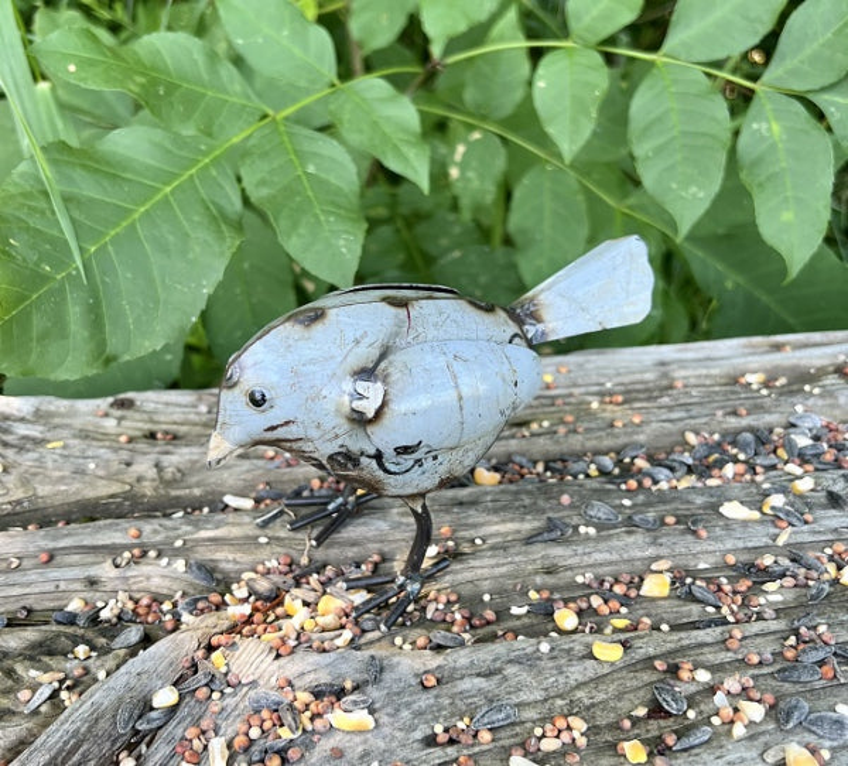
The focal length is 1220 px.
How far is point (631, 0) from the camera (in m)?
0.44
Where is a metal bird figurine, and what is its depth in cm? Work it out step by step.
Pixel: (411, 380)
Endpoints: (208, 461), (649, 283)
Apparent size = √((649 - 208)² + (461 - 283)²) = 476 px
Real size ≈ 15.3 cm
Distance = focal length · real size / apparent size = 1220 · 15.3 / 476 = 39.2 cm
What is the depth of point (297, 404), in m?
0.39
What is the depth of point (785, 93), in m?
0.46
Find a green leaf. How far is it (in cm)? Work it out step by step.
Pixel: (159, 78)
Endpoints: (37, 44), (263, 109)
Apparent size = √((263 - 37)² + (109 - 44)²) = 235 px
Real size ≈ 8.6 cm
Distance = focal length · real size / apparent size = 1220 · 8.6 / 235 = 44.6 cm
